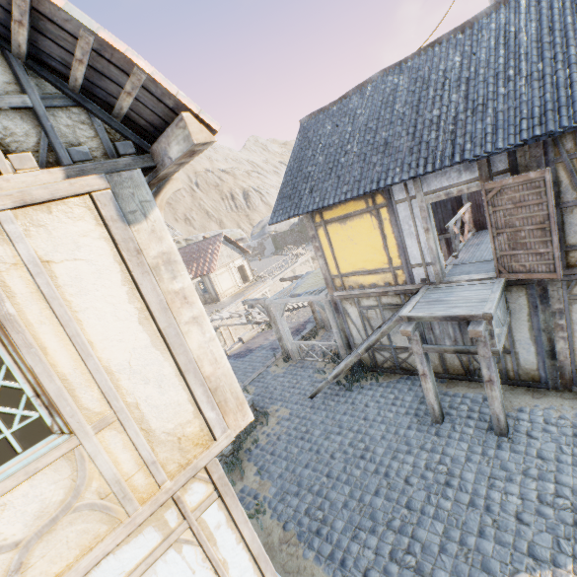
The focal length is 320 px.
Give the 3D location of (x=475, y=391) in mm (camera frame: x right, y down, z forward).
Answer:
(5092, 2789, 8330)

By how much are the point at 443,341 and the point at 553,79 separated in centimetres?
534

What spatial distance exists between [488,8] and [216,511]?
1172cm

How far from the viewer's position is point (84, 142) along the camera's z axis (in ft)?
9.58

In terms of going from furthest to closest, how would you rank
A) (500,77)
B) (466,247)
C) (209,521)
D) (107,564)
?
(466,247), (500,77), (209,521), (107,564)

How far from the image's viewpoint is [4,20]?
2.39 metres

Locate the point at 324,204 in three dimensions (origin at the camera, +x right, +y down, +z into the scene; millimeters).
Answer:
(1021, -2292, 8730)

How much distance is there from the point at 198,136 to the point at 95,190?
102 centimetres

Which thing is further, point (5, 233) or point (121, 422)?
point (121, 422)

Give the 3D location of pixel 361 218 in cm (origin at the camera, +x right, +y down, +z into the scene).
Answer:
(208, -196, 892)

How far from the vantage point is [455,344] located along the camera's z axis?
22.0ft

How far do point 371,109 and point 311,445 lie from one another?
969cm

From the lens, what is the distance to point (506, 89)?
640 centimetres

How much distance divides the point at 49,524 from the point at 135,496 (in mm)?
631

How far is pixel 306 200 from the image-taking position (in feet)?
30.9

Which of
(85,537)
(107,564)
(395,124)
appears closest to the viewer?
(85,537)

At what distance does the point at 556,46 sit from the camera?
601cm

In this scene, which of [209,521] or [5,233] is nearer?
[5,233]

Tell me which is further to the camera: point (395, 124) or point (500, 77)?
point (395, 124)

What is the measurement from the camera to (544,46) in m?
6.19

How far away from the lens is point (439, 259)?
807 cm

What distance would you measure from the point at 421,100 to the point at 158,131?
7417 mm

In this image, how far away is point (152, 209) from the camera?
10.4 ft
